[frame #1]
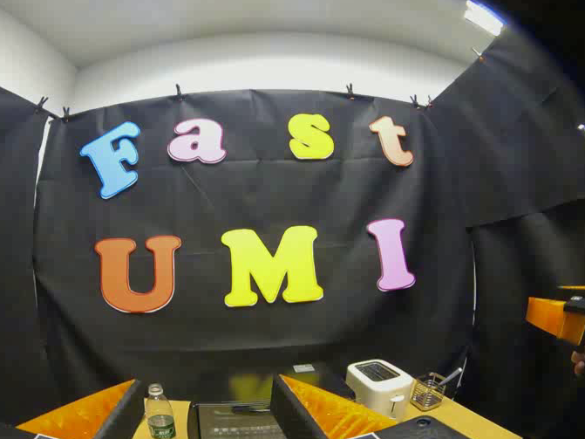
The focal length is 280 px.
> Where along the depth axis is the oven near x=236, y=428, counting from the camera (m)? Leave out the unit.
0.379
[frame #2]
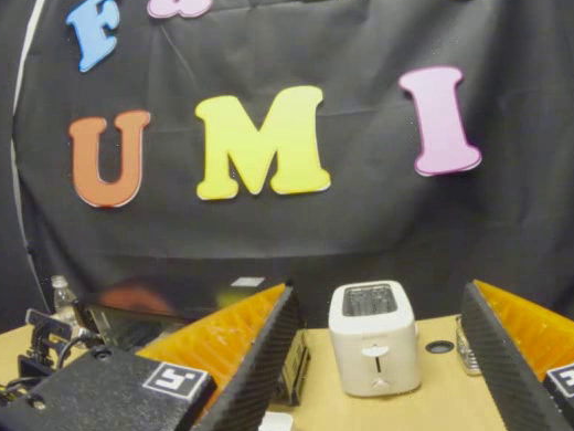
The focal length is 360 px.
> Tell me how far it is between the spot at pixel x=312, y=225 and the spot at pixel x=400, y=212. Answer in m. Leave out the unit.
0.220
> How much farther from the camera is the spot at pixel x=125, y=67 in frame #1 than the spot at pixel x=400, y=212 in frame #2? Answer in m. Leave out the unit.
0.261
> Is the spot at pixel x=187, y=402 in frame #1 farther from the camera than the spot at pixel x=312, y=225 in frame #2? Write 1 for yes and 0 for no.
0
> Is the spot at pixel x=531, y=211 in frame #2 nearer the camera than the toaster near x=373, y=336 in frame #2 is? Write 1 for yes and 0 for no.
0
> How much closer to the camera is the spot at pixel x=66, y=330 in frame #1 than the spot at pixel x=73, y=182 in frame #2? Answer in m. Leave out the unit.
0.344
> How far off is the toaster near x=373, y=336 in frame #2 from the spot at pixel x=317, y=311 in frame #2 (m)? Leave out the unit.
0.440
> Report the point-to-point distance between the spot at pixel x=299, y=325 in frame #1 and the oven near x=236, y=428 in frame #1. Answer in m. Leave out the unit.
0.481
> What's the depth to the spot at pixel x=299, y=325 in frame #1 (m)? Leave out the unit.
0.844
